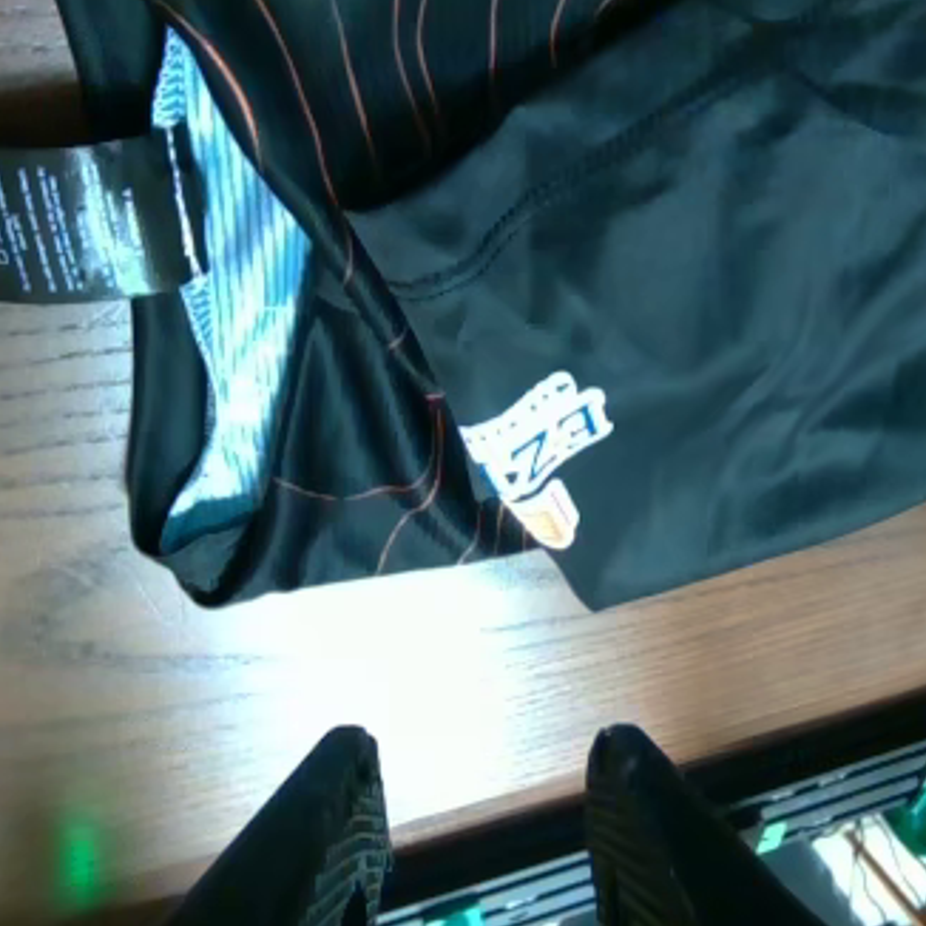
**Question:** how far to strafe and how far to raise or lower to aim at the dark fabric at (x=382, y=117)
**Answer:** 19 millimeters to the left, 51 millimeters up

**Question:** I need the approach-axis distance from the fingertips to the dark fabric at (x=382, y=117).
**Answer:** 111 millimeters

